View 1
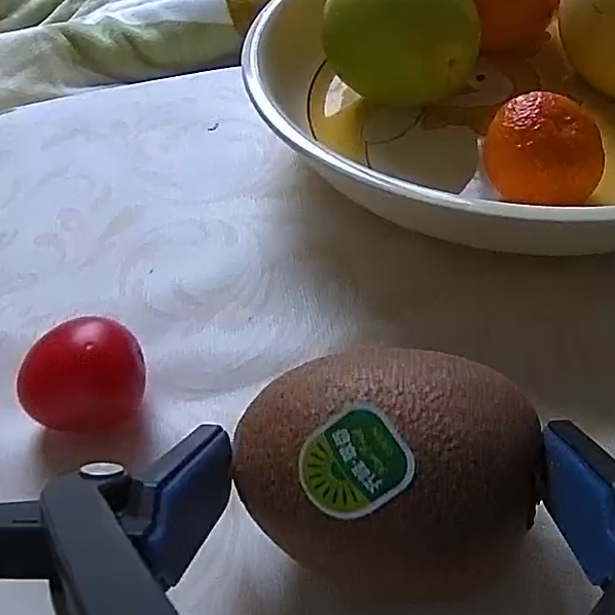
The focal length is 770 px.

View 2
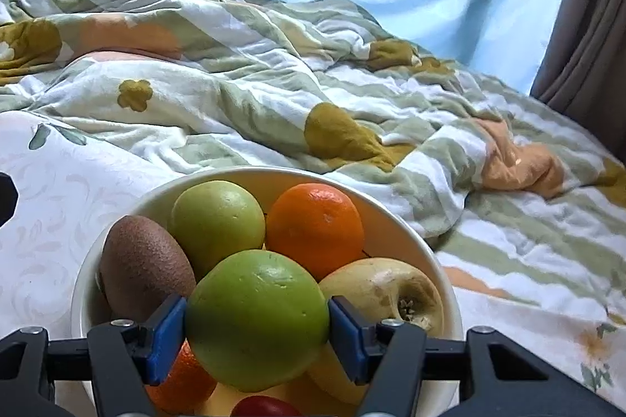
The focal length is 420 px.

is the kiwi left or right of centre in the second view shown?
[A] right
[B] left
B
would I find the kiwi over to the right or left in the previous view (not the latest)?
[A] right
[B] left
A
